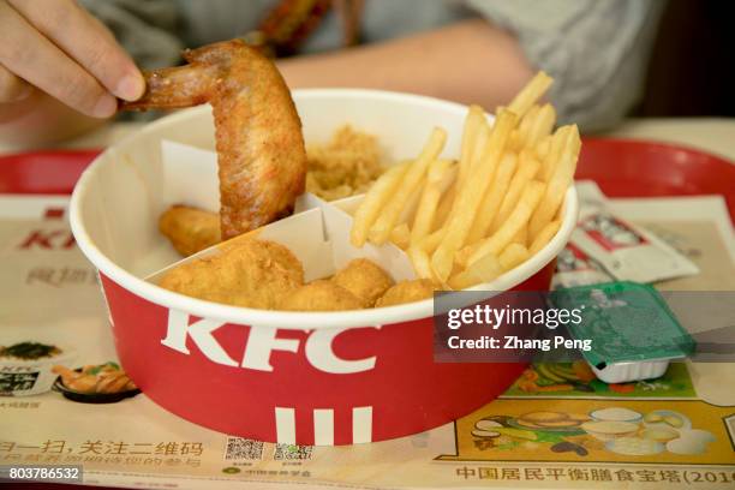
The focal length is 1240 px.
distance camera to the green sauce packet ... 542 mm
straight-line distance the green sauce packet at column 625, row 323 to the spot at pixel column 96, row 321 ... 243 mm
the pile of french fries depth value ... 521 mm
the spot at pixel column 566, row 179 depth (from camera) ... 528 mm
